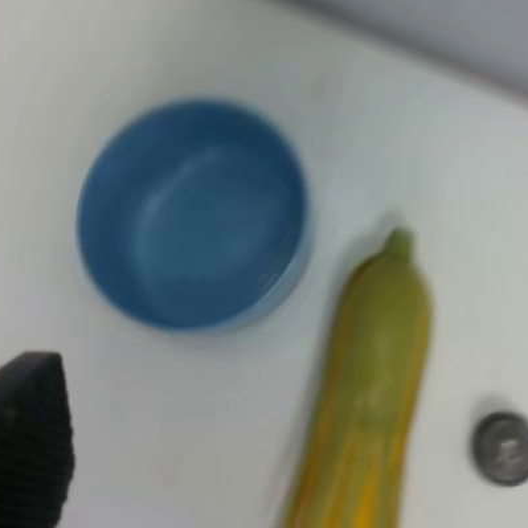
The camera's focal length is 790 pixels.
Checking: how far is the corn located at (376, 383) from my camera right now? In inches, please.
Around 15.1 in.
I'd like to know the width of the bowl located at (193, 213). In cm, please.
Around 11.9 cm.
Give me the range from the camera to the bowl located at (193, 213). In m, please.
Around 0.448 m.
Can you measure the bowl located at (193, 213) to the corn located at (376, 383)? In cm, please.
Around 14.4 cm.
